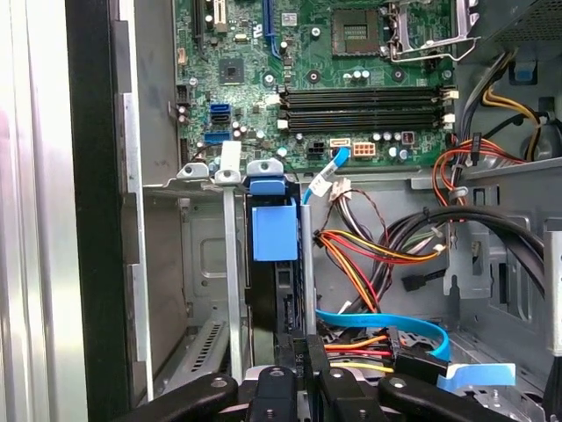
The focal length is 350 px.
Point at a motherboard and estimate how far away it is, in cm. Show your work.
Pixel: (295, 79)
Edge pixels: (177, 85), (450, 85)
Span in pixels = 450 - 177 = 273 px
True span ≈ 23.8 cm
Depth = focal length * true span / span in pixels = 350 * 23.8 / 273 = 30.5 cm
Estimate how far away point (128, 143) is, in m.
0.15
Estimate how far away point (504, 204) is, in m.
0.25
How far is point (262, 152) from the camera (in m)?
0.30
